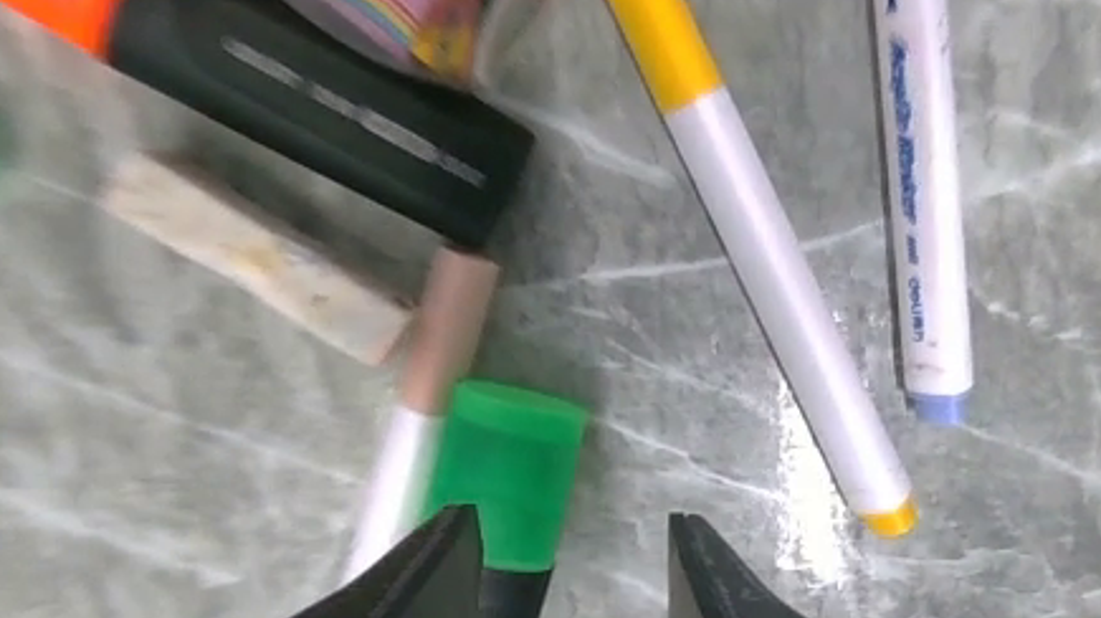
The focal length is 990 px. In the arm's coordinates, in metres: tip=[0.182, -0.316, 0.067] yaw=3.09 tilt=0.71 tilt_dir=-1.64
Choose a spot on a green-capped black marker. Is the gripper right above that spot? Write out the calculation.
Green-capped black marker: pixel (507, 469)
Where the gripper would land: (580, 472)
Offset right in the picture ≈ -0.013 m
Offset up in the picture ≈ 0.002 m
Picture right, in the arm's axes = (cos(yaw), sin(yaw)) = (cos(3.09), sin(3.09)) = (-0.999, 0.052)
Picture up, in the arm's axes = (-sin(yaw), cos(yaw)) = (-0.052, -0.999)
Move = offset right × picture right + offset up × picture up = -0.013 × (-0.999, 0.052) + 0.002 × (-0.052, -0.999) = (0.013, -0.003) m
New position = tip + move = (0.182, -0.316) + (0.013, -0.003) = (0.195, -0.319) m
Distance to move = √(0.013² + (-0.003)²) = 0.013 m
Lined up (within 0.02 m)? 0.013 < 0.02, so yes
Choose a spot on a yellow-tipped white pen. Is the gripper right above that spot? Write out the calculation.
Yellow-tipped white pen: pixel (755, 231)
Where the gripper would land: (580, 472)
Offset right in the picture ≈ 0.033 m
Offset up in the picture ≈ 0.045 m
Picture right, in the arm's axes = (cos(yaw), sin(yaw)) = (cos(3.09), sin(3.09)) = (-0.999, 0.052)
Picture up, in the arm's axes = (-sin(yaw), cos(yaw)) = (-0.052, -0.999)
Move = offset right × picture right + offset up × picture up = 0.033 × (-0.999, 0.052) + 0.045 × (-0.052, -0.999) = (-0.035, -0.043) m
New position = tip + move = (0.182, -0.316) + (-0.035, -0.043) = (0.147, -0.359) m
Distance to move = √((-0.035)² + (-0.043)²) = 0.055 m
Lined up (within 0.02 m)? 0.055 ≥ 0.02, so no
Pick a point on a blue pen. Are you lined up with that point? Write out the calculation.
Blue pen: pixel (920, 105)
Where the gripper would land: (580, 472)
Offset right in the picture ≈ 0.061 m
Offset up in the picture ≈ 0.068 m
Picture right, in the arm's axes = (cos(yaw), sin(yaw)) = (cos(3.09), sin(3.09)) = (-0.999, 0.052)
Picture up, in the arm's axes = (-sin(yaw), cos(yaw)) = (-0.052, -0.999)
Move = offset right × picture right + offset up × picture up = 0.061 × (-0.999, 0.052) + 0.068 × (-0.052, -0.999) = (-0.064, -0.065) m
New position = tip + move = (0.182, -0.316) + (-0.064, -0.065) = (0.118, -0.381) m
Distance to move = √((-0.064)² + (-0.065)²) = 0.091 m
Lined up (within 0.02 m)? 0.091 ≥ 0.02, so no
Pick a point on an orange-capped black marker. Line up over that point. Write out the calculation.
Orange-capped black marker: pixel (239, 54)
Where the gripper would land: (580, 472)
Offset right in the picture ≈ -0.058 m
Offset up in the picture ≈ 0.074 m
Picture right, in the arm's axes = (cos(yaw), sin(yaw)) = (cos(3.09), sin(3.09)) = (-0.999, 0.052)
Picture up, in the arm's axes = (-sin(yaw), cos(yaw)) = (-0.052, -0.999)
Move = offset right × picture right + offset up × picture up = -0.058 × (-0.999, 0.052) + 0.074 × (-0.052, -0.999) = (0.054, -0.077) m
New position = tip + move = (0.182, -0.316) + (0.054, -0.077) = (0.236, -0.393) m
Distance to move = √(0.054² + (-0.077)²) = 0.094 m
Lined up to begin with (within 0.02 m)? 0.094 ≥ 0.02, so no
